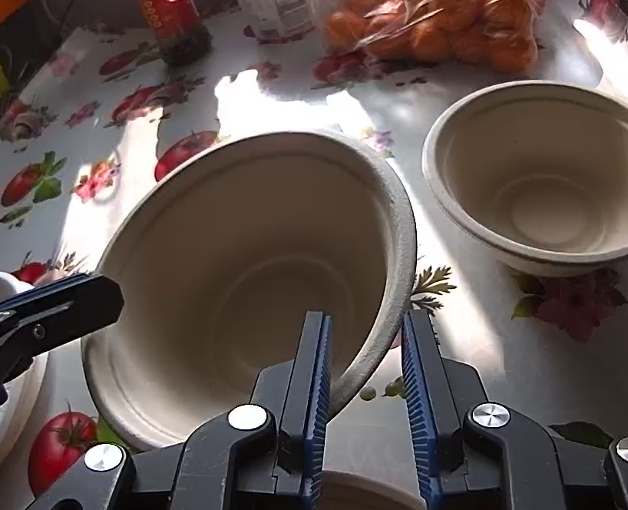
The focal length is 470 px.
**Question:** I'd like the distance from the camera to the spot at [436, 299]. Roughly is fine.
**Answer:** 23 cm

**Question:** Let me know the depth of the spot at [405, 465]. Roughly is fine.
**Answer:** 19 cm

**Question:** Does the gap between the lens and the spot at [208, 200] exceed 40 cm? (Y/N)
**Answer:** N

